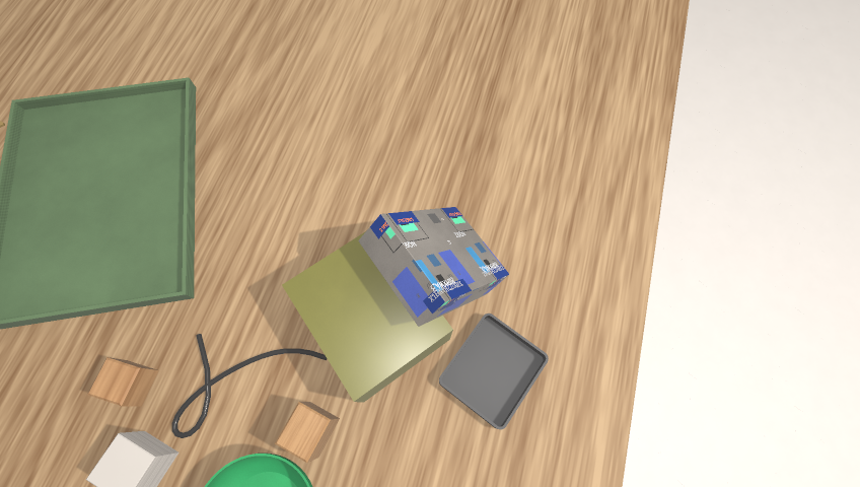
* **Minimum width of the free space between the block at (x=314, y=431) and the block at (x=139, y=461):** 8.5 centimeters
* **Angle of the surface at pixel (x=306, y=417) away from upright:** 90 degrees
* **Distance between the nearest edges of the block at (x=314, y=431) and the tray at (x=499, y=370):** 8.4 centimeters
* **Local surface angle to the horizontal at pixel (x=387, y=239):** 43 degrees
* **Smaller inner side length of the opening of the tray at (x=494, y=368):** 5.9 centimeters
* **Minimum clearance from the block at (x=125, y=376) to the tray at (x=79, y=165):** 4.4 centimeters
